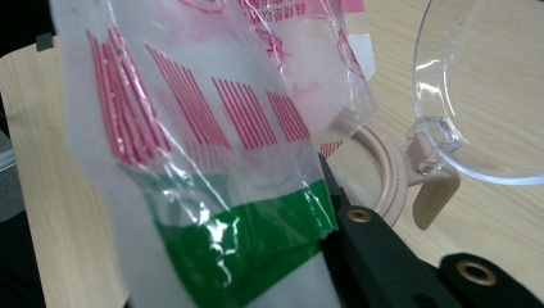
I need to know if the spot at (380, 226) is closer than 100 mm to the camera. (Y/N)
Y.
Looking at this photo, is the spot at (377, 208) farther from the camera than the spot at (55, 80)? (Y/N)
N.
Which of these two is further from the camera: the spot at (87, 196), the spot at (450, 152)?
Looks like the spot at (87, 196).
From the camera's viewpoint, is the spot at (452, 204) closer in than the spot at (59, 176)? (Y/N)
Y.
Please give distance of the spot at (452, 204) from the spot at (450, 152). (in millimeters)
Around 122 mm, point to point.
